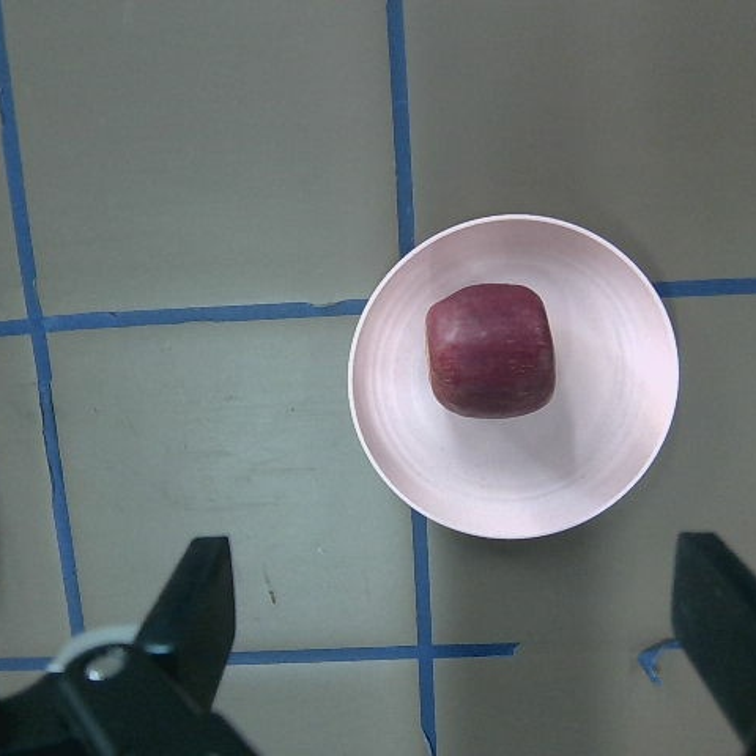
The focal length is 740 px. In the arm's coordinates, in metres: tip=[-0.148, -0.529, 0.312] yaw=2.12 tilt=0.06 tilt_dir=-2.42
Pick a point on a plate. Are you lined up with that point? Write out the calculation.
Plate: at (537, 473)
Spot straight below the gripper: (435, 380)
Error right in the image ≈ 0.065 m
Error up in the image ≈ -0.072 m
Image right, in the arm's axes = (cos(yaw), sin(yaw)) = (cos(2.12), sin(2.12)) = (-0.522, 0.853)
Image up, in the arm's axes = (-sin(yaw), cos(yaw)) = (-0.853, -0.522)
Move = error right × image right + error up × image up = 0.065 × (-0.522, 0.853) + (-0.072) × (-0.853, -0.522) = (0.027, 0.093) m
New position = tip + move = (-0.148, -0.529) + (0.027, 0.093) = (-0.121, -0.436) m
Distance to move = √(0.027² + 0.093²) = 0.097 m
Lined up (within 0.02 m)? 0.097 ≥ 0.02, so no
